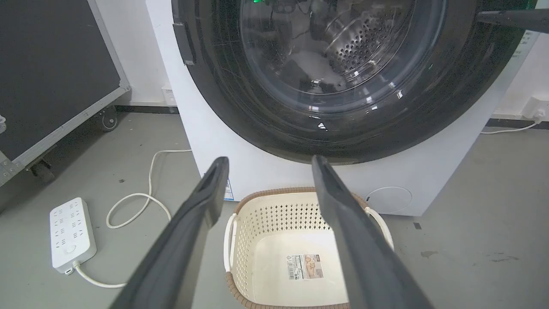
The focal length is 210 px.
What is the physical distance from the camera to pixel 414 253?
20.54 inches

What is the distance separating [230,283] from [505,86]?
568 millimetres

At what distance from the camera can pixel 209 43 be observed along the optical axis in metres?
0.333

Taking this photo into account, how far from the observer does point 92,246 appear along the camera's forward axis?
0.550 metres

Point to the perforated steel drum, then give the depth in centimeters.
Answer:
[355,47], 36.8 centimeters

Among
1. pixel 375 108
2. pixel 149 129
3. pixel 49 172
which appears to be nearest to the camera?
pixel 375 108

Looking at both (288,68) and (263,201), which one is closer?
(288,68)

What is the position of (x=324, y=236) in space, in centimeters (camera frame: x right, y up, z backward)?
(13.6, -23.0, -55.6)

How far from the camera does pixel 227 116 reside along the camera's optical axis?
1.319 ft

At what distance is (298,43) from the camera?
375mm

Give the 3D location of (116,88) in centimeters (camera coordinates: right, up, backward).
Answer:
(-76.5, 30.3, -99.1)

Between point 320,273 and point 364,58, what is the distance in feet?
1.561

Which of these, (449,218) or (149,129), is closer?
(449,218)

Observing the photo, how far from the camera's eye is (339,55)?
15.00 inches

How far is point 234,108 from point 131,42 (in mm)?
891

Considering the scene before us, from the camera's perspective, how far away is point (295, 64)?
39.7cm

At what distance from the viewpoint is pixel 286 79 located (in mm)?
410

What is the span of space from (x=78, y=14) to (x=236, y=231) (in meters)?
1.040
